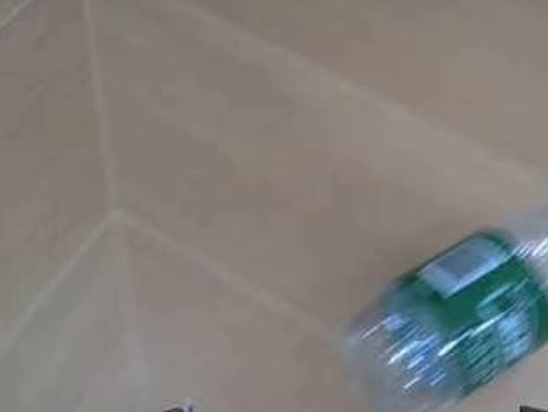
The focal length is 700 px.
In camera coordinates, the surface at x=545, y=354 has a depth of 32.9 cm.
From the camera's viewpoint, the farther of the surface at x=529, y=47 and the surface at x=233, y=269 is the surface at x=529, y=47.
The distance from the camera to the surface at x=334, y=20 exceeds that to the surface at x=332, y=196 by 6.4 cm.
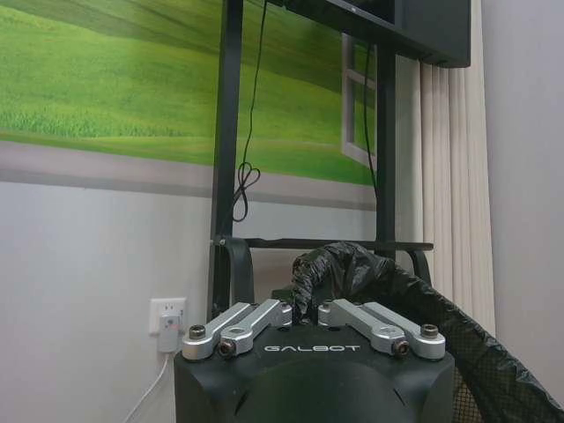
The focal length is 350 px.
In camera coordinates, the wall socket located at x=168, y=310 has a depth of 83.4 cm.
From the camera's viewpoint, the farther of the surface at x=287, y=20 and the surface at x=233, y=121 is the surface at x=287, y=20.
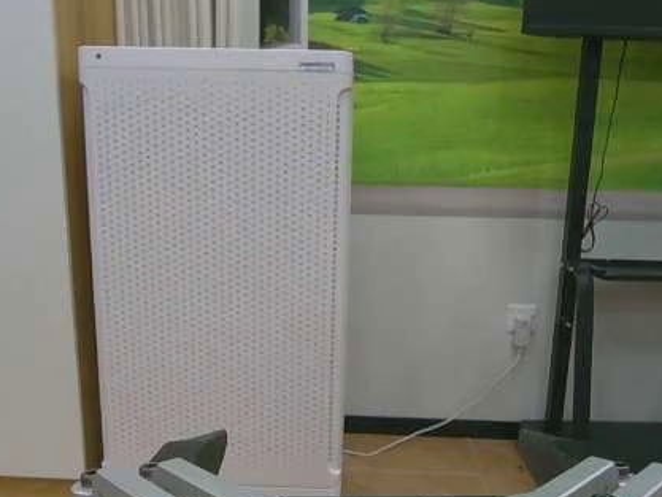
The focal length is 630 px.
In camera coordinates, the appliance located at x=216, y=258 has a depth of 134.8 cm.
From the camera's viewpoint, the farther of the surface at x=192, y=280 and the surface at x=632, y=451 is the surface at x=632, y=451.
